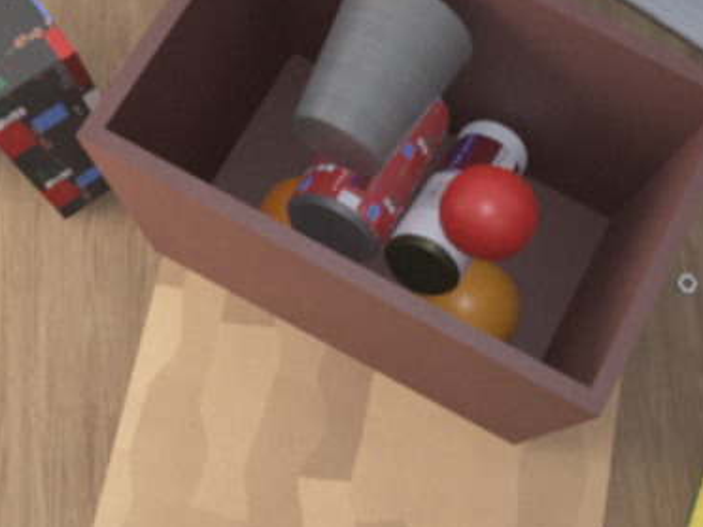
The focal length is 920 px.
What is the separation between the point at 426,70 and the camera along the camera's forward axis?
0.528 meters

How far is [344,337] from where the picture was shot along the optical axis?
61.1 centimetres

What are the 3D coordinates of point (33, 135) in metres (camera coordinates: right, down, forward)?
(-0.192, -0.078, 0.571)

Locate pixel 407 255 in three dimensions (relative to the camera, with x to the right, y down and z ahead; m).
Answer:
(0.036, -0.005, 0.585)

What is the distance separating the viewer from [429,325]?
459 mm

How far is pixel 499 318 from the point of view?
24.11 inches

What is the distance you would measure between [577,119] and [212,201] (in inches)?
10.17

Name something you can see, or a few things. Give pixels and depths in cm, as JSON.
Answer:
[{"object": "can", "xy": [422, 231], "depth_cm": 57.6}]

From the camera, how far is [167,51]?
0.507 meters

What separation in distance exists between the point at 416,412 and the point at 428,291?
112mm

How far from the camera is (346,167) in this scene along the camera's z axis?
56.7 cm

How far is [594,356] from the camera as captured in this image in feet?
1.597

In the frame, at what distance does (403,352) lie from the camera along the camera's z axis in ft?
1.823
